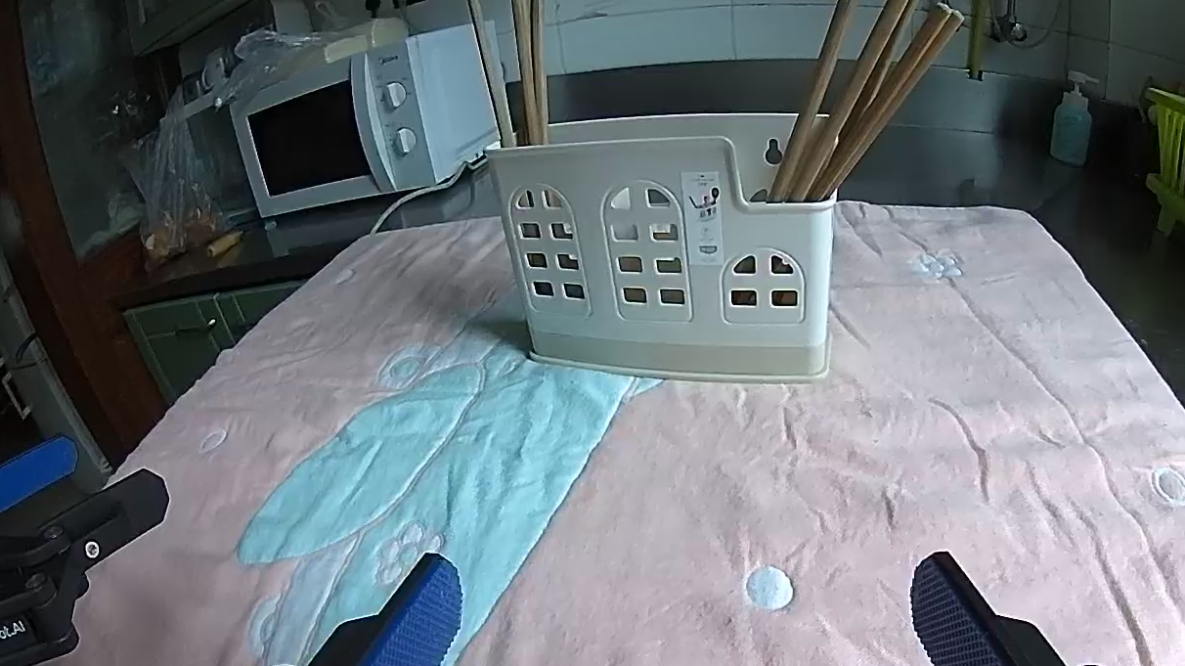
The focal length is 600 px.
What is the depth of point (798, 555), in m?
0.251
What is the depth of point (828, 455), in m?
0.296
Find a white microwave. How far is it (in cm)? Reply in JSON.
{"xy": [381, 120], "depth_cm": 76.3}
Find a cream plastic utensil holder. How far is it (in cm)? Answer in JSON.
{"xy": [647, 257], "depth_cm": 32.2}
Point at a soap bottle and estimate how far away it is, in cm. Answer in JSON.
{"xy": [1072, 120], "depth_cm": 77.4}
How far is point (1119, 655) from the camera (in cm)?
18.2
